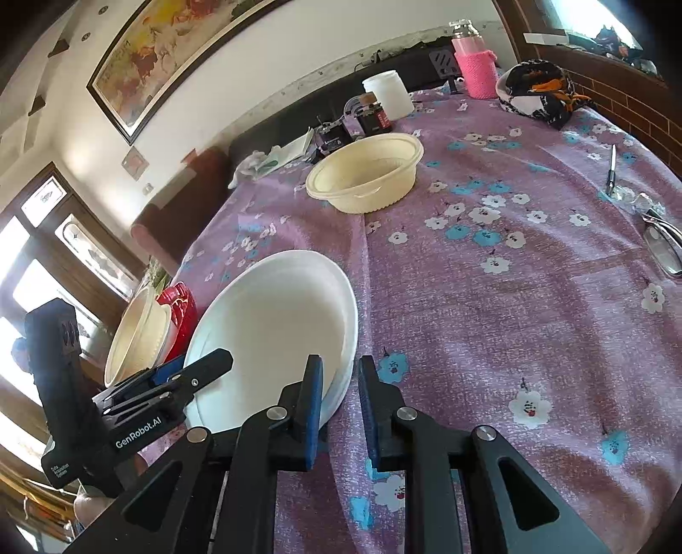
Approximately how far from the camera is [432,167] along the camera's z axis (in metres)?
0.29

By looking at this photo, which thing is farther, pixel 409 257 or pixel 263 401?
pixel 409 257

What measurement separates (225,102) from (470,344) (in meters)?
2.15

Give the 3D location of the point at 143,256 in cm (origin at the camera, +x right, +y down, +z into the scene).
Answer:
(-251.7, -50.0, 271.6)

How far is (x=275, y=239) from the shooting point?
0.36 meters

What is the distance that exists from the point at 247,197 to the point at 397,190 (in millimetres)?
452

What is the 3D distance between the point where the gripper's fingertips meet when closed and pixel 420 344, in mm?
64

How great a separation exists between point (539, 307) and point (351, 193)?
0.19 m

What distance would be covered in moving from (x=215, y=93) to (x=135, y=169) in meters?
1.25

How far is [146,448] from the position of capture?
0.21 meters

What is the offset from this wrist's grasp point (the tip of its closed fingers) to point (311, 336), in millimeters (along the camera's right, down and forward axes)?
(-18, -9, 46)

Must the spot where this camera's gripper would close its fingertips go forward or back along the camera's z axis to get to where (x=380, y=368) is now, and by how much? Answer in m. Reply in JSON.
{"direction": "forward", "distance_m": 0.039}

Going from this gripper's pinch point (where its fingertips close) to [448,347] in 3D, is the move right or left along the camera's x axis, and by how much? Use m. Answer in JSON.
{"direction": "right", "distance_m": 0.069}

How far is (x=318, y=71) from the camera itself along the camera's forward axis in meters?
1.26

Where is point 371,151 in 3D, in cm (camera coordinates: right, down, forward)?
(4.8, -19.7, 32.1)

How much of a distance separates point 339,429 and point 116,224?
12.256 feet

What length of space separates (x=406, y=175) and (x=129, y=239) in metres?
3.59

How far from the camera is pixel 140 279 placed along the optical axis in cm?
274.2

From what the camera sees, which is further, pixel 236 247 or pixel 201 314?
pixel 236 247

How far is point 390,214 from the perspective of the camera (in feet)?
0.88

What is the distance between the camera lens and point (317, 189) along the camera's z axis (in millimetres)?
293

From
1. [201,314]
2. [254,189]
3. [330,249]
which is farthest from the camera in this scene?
[254,189]

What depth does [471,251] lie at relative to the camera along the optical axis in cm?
18.8

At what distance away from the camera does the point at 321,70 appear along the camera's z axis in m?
1.25

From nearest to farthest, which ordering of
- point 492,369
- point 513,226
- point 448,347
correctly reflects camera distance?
point 492,369, point 448,347, point 513,226

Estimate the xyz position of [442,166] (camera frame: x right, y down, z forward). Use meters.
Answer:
(0.131, -0.159, 0.278)

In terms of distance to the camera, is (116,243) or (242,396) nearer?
(242,396)
